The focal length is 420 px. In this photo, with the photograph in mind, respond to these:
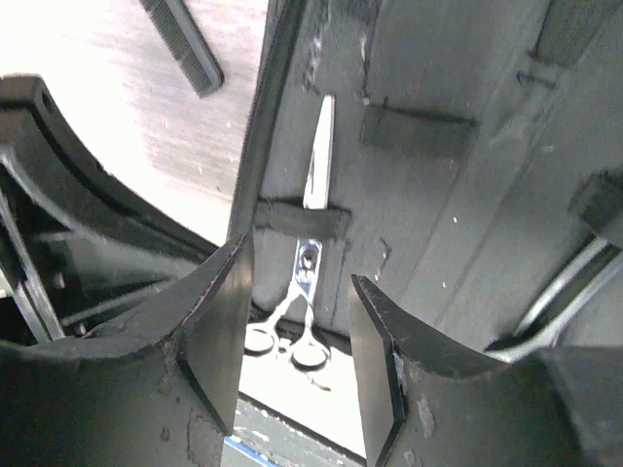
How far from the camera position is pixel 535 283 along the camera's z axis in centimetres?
18.1

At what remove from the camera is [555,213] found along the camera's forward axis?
0.543 ft

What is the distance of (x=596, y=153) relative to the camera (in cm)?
15.2

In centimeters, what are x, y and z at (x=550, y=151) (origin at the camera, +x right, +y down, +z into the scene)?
(8.9, -3.1, 15.7)

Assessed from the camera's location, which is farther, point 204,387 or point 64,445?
point 204,387

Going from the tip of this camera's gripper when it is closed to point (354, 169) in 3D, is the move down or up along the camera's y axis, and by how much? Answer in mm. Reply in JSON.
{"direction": "up", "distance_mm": 46}

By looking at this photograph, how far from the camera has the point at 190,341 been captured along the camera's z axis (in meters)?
0.083

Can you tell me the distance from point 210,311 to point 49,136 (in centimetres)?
9.1

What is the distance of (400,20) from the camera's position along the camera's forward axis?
15.8 cm

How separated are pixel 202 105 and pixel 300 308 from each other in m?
0.123

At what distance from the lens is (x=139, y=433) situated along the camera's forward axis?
5.6cm

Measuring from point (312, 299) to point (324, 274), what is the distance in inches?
0.77

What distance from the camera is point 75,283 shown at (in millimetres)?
164

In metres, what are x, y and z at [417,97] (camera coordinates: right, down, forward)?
(0.042, -0.054, 0.166)

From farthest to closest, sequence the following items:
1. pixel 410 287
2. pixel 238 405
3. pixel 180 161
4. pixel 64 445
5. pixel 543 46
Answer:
pixel 238 405 → pixel 180 161 → pixel 410 287 → pixel 543 46 → pixel 64 445

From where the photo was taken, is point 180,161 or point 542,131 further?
point 180,161

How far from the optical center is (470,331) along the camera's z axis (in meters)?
0.207

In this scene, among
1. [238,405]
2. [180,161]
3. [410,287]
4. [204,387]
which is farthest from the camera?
[238,405]

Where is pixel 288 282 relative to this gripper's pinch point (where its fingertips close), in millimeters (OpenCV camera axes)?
(-7, 10, 83)

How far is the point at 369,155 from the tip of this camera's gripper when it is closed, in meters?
0.068

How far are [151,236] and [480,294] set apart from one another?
0.482ft

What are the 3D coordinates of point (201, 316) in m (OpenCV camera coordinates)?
(-0.025, 0.019, 0.096)

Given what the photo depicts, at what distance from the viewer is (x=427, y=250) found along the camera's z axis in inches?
7.65

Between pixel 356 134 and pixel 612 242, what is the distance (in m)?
0.107

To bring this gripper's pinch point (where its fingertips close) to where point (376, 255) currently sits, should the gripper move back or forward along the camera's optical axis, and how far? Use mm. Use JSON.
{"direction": "forward", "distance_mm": 55}

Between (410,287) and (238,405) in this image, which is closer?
(410,287)

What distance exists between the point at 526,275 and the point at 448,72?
92 mm
